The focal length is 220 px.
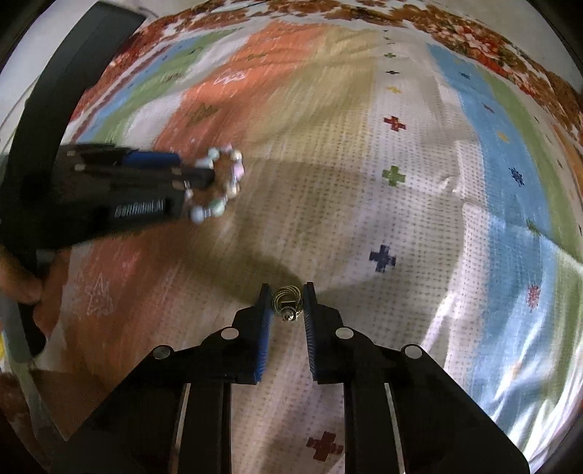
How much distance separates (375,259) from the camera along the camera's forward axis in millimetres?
118

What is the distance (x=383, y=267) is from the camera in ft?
0.381

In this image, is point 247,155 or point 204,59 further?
point 204,59

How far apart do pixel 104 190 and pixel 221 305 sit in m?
0.087

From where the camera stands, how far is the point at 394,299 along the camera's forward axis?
109 millimetres

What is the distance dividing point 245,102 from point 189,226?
0.444 feet

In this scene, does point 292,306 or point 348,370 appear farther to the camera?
point 292,306

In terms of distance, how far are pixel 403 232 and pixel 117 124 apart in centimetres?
37.1

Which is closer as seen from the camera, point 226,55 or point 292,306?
point 292,306

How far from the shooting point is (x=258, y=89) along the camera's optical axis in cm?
19.4

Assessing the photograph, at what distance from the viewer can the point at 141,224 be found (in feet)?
0.266

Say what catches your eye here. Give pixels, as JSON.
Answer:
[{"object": "bracelet", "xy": [218, 186]}]

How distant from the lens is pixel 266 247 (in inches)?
5.10

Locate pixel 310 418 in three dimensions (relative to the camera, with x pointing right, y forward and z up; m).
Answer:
(0.011, 0.091, -0.096)

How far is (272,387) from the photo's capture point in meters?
0.100

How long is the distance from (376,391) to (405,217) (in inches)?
4.08

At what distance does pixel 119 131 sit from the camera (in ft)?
0.686

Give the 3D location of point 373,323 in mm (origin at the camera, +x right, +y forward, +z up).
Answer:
(44, 106, -45)
